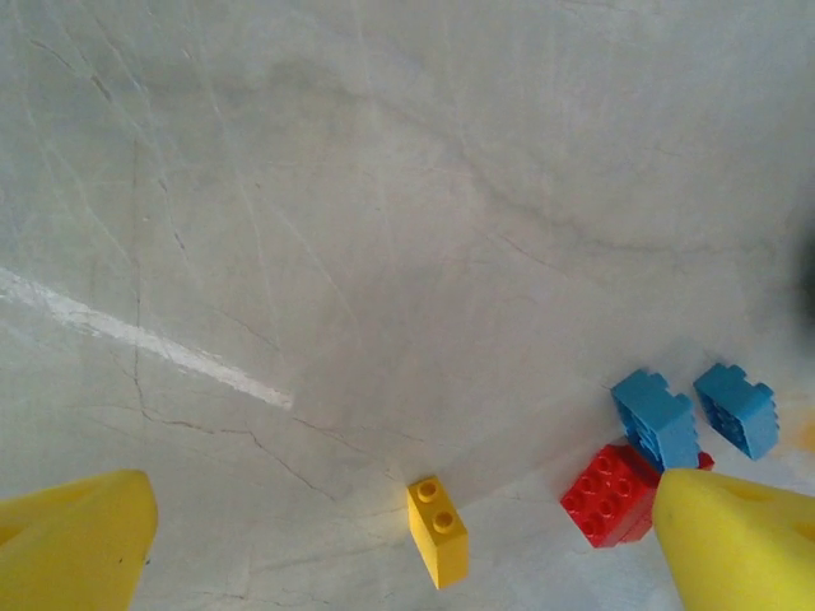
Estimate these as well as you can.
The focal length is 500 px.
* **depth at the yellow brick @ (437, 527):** 8.3 inches
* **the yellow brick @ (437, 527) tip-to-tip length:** 1.9 inches
